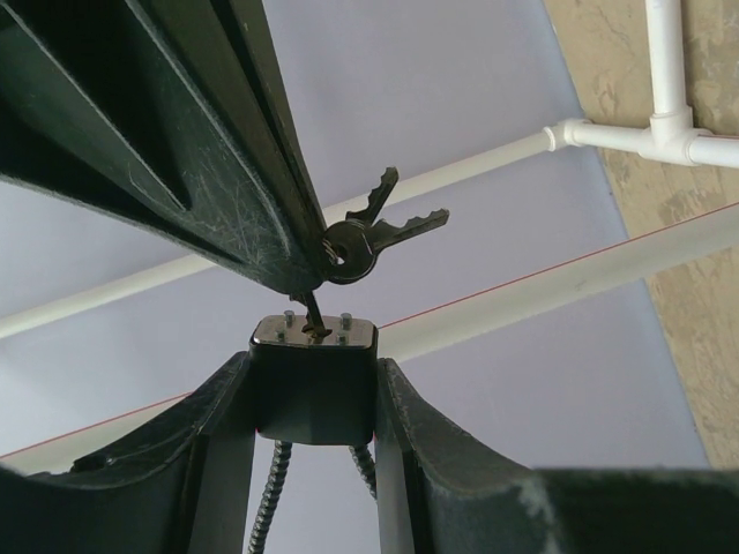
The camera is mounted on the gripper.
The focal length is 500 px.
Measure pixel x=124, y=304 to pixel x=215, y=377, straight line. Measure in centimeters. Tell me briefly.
The distance is about 62.2 cm.
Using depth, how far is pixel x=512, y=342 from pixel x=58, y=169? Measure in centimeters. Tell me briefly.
roughly 65.5 cm
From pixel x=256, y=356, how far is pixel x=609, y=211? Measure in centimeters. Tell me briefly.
roughly 67.8 cm
